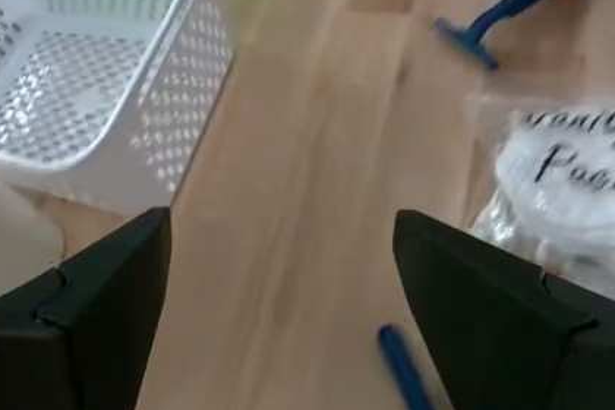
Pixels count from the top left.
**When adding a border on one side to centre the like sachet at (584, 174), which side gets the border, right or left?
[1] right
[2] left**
1

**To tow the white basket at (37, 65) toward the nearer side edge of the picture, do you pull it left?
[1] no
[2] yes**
2

